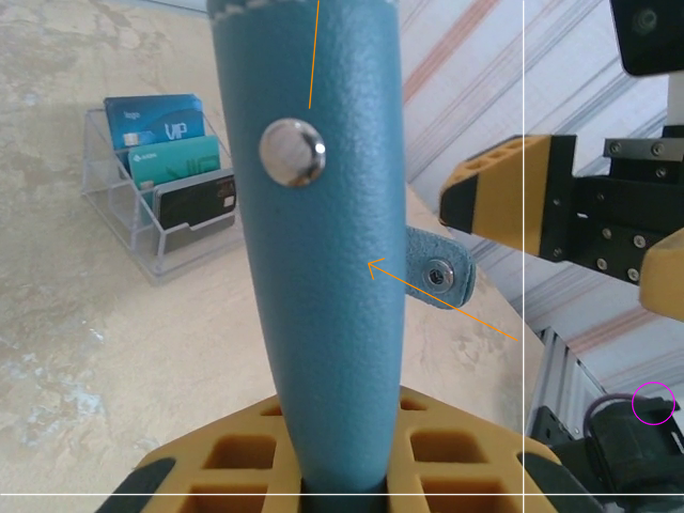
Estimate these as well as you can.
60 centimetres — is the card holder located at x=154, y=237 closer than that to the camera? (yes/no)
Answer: Yes
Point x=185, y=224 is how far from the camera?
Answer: 30.8 centimetres
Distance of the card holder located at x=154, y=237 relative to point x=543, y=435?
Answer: 48.9 centimetres
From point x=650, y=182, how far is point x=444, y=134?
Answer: 57.4 centimetres
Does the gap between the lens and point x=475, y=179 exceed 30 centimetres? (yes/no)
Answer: No
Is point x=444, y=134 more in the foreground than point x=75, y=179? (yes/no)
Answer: No
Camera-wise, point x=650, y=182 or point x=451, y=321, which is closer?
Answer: Point x=650, y=182
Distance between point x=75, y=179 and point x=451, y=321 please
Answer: 44.0 centimetres
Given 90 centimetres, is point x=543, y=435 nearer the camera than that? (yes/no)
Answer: Yes
